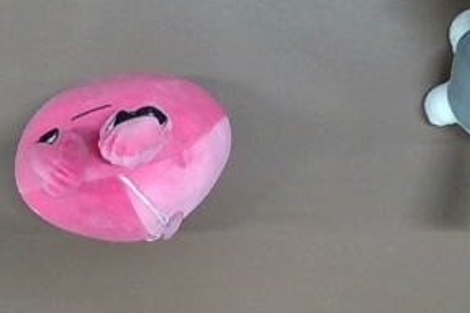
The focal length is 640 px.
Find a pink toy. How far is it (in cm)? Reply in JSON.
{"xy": [123, 151], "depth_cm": 44.8}
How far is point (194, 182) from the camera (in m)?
0.527
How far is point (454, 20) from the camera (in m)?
0.593
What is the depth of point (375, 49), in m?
0.611
